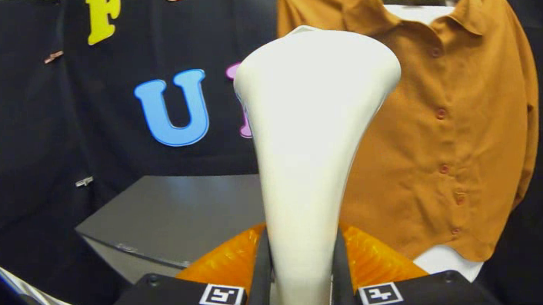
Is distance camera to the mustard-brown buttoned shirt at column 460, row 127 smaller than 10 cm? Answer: no
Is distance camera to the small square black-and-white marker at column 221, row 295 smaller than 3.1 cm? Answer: no
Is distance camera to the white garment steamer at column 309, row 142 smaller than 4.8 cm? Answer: no
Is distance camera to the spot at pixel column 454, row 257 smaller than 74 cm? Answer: yes
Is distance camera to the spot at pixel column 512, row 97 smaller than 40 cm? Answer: yes
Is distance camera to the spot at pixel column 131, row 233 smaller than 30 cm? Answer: no
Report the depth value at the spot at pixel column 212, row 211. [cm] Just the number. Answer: 44.1
